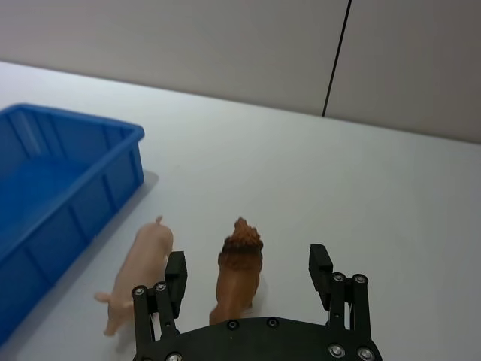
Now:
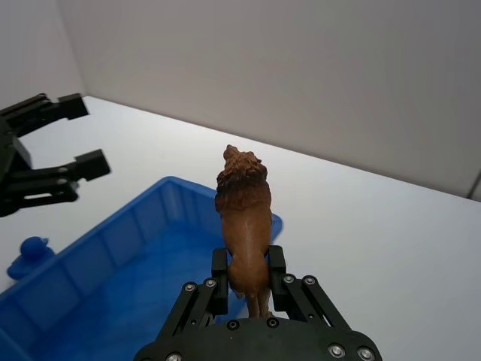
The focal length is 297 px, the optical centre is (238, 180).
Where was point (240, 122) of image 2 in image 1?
[115, 66]
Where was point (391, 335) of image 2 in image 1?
[253, 217]
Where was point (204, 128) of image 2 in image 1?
[76, 76]
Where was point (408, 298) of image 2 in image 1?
[269, 190]
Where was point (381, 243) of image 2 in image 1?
[249, 154]
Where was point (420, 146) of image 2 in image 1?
[280, 72]
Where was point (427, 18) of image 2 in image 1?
out of view
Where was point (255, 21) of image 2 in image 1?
out of view
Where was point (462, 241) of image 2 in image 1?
[315, 145]
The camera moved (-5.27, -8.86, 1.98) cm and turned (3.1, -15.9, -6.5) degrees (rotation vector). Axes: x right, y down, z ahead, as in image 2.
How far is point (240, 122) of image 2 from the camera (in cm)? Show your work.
Same point in image 1: (115, 66)
Lens distortion: small
Without the rotation = (115, 66) rotated by (-3.1, 15.9, 6.5) degrees = (216, 83)
Shift in y = 83 - 122 = -39 px
Pixels from centre = 83 - 180 = -97 px
Depth = (focal length · move down - pixels from centre · move ahead) / shift = (297 · (-8.86) - (-97) · 1.98) / (-39) = (-2631.42 - (-192.06)) / (-39) = -2439.36 / (-39) = 62.5 cm
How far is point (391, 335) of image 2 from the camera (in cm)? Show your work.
Same point in image 1: (253, 217)
Lens distortion: small
Without the rotation = (253, 217) rotated by (-3.1, 15.9, 6.5) degrees = (334, 242)
Shift in y = 242 - 335 = -93 px
Pixels from centre = 242 - 180 = 62 px
Depth = (focal length · move down - pixels from centre · move ahead) / shift = (297 · (-8.86) - 62 · 1.98) / (-93) = (-2631.42 - 122.76) / (-93) = -2754.18 / (-93) = 29.6 cm
